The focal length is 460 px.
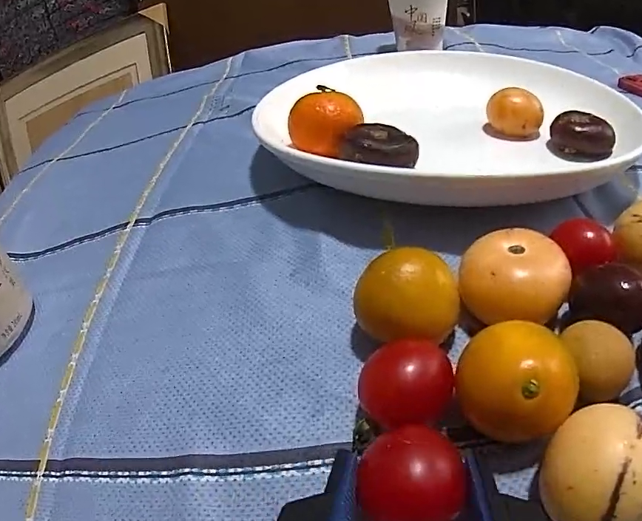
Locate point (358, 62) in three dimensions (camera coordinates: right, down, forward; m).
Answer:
(0.024, -0.170, 0.362)

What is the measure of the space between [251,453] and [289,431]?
0.015m

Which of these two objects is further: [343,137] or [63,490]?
[343,137]

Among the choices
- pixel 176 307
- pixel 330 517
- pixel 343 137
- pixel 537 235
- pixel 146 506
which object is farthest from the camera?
pixel 343 137

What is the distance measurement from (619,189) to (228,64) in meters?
0.508

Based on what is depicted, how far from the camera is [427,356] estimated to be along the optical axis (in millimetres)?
128

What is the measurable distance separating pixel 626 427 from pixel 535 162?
7.50 inches

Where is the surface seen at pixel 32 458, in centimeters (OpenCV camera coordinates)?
(-12.9, 7.4, 15.4)

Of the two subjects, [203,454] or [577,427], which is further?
[203,454]

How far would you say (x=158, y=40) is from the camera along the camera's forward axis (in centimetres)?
112.7

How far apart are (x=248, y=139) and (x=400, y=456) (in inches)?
11.39

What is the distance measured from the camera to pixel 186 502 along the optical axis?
12.9 centimetres

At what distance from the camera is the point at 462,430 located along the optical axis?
0.431ft

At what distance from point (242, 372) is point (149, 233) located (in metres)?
0.134

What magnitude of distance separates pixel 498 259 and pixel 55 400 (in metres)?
0.197

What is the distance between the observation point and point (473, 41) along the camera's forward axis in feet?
1.683

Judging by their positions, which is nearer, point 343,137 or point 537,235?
point 537,235

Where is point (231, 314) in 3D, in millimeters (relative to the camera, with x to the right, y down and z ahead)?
(-39, 22, 195)

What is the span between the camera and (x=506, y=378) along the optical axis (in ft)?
0.358

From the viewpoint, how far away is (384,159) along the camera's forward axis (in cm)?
22.3

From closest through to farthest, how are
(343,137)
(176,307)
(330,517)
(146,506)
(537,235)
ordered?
(330,517) → (146,506) → (537,235) → (176,307) → (343,137)

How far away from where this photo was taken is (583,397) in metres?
0.123

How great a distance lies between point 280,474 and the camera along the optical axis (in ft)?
0.436
